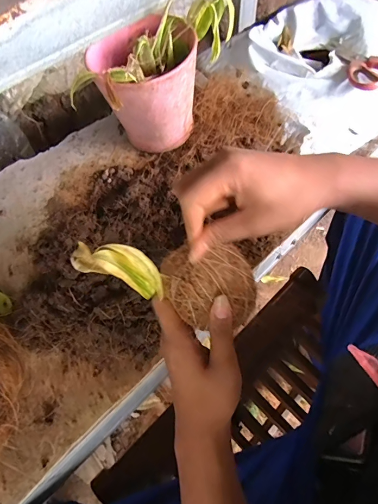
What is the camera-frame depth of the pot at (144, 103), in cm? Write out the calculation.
Edges: (149, 14), (149, 152)
True span across the line of sight ≈ 20.8 cm
Span in the image = 152 - 14 = 138 px
Focal length ≈ 360 px
Distance from the camera = focal length × true span / span in the image = 360 × 20.8 / 138 = 54.3 cm
